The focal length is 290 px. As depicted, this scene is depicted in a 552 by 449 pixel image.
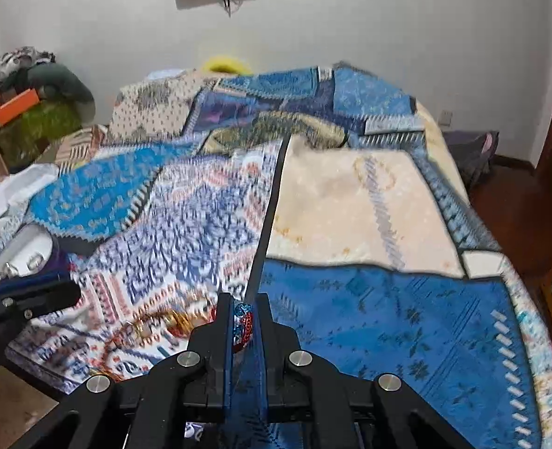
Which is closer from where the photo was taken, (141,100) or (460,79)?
(141,100)

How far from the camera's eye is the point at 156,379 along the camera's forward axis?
6.4cm

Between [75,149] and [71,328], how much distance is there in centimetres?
106.4

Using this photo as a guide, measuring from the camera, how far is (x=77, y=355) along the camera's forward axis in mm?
136

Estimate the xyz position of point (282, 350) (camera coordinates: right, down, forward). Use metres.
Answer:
(0.003, 0.039, 0.084)

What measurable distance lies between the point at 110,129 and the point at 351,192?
623 mm

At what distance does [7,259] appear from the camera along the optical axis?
22.0cm

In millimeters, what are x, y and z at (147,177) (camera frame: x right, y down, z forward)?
(-164, -62, 342)

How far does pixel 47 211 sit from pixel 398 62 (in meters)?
1.571

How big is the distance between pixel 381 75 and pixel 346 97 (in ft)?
2.975

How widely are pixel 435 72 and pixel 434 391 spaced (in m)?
1.630

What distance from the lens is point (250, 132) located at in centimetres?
46.4

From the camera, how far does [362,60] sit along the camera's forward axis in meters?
1.255

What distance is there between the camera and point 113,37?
46.17 inches

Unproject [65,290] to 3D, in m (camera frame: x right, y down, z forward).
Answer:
(-0.122, 0.039, 0.133)

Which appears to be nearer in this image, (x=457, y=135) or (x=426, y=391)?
(x=426, y=391)

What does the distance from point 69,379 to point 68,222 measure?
0.257 meters

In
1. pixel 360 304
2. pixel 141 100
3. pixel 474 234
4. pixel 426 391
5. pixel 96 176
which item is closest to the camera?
pixel 426 391

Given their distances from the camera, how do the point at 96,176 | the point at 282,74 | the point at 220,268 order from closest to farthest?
the point at 220,268
the point at 96,176
the point at 282,74

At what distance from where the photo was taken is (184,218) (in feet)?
0.728

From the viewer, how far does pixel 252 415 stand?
0.110 metres

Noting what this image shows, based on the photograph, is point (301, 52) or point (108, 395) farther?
point (301, 52)

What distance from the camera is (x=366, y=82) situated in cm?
65.1
